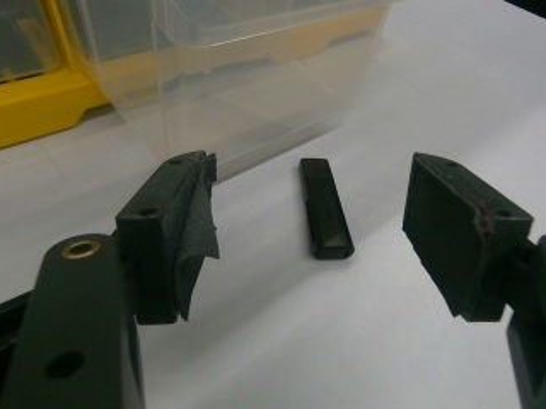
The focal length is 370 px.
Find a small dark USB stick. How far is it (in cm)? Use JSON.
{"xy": [331, 242], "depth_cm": 16.7}
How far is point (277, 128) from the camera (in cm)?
18.0
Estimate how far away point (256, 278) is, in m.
0.159
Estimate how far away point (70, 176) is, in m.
0.179
